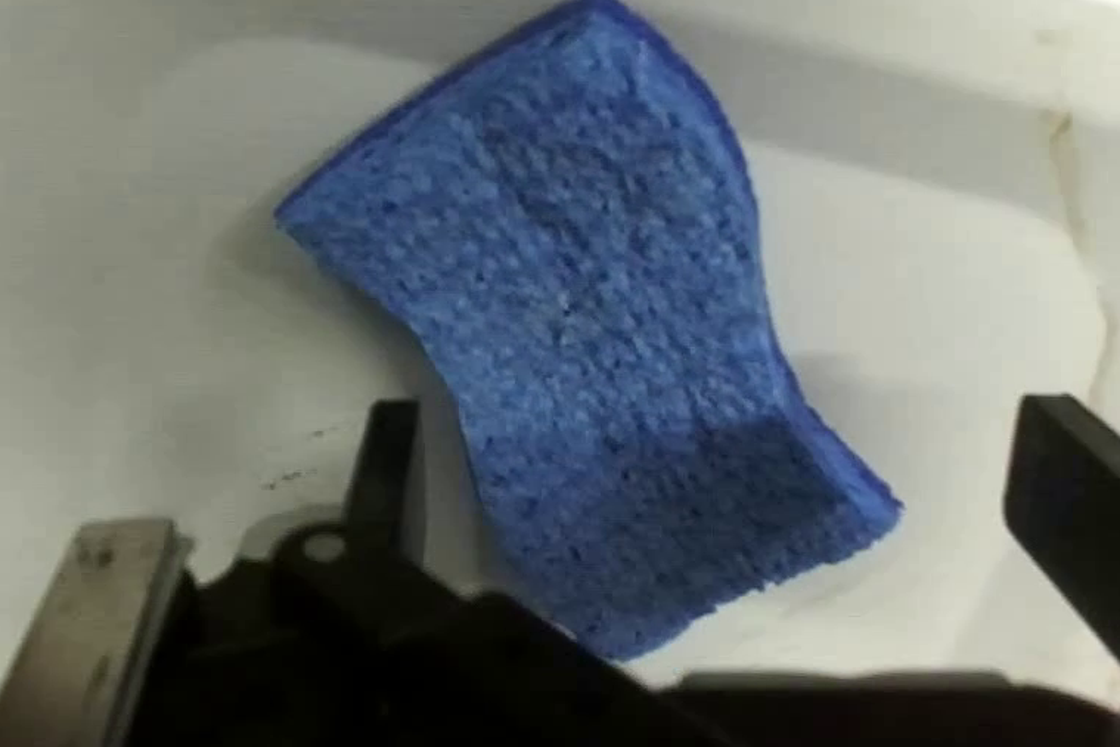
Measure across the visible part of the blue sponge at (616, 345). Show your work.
True span ≈ 10.8 cm
Edge pixels: (440, 75), (772, 583)
Span in the image = √((772 − 440)² + (583 − 75)²) = 607 px
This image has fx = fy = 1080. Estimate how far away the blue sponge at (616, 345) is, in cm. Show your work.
Depth = focal length × true span / span in the image = 1080 × 10.8 / 607 = 19.2 cm
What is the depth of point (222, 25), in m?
0.179
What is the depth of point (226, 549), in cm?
22.6
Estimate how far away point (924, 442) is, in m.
0.208
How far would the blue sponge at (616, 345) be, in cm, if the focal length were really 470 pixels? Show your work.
Depth = focal length × true span / span in the image = 470 × 10.8 / 607 = 8.4 cm
